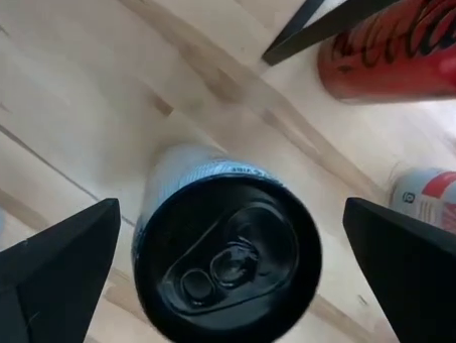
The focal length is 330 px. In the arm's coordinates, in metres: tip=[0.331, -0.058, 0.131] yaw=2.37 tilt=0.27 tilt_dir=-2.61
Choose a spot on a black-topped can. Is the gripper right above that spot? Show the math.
Black-topped can: pixel (226, 252)
Spot straight below the gripper: (240, 215)
Error right in the image ≈ -0.006 m
Error up in the image ≈ -0.006 m
Image right, in the arm's axes = (cos(yaw), sin(yaw)) = (cos(2.37), sin(2.37)) = (-0.717, 0.697)
Image up, in the arm's axes = (-sin(yaw), cos(yaw)) = (-0.697, -0.717)
Move = error right × image right + error up × image up = -0.006 × (-0.717, 0.697) + (-0.006) × (-0.697, -0.717) = (0.008, 0.000) m
Goal = tip + move = (0.331, -0.058) + (0.008, 0.000) = (0.339, -0.058) m
Distance to move = √(0.008² + 0.000²) = 0.008 m
Lined up (within 0.02 m)? 0.008 < 0.02, so yes
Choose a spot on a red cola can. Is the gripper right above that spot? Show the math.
Red cola can: pixel (442, 46)
Spot straight below the gripper: (240, 215)
Error right in the image ≈ 0.093 m
Error up in the image ≈ 0.064 m
Image right, in the arm's axes = (cos(yaw), sin(yaw)) = (cos(2.37), sin(2.37)) = (-0.717, 0.697)
Image up, in the arm's axes = (-sin(yaw), cos(yaw)) = (-0.697, -0.717)
Move = error right × image right + error up × image up = 0.093 × (-0.717, 0.697) + 0.064 × (-0.697, -0.717) = (-0.111, 0.019) m
Goal = tip + move = (0.331, -0.058) + (-0.111, 0.019) = (0.220, -0.039) m
Distance to move = √((-0.111)² + 0.019²) = 0.113 m
Lined up (within 0.02 m)? 0.113 ≥ 0.02, so no
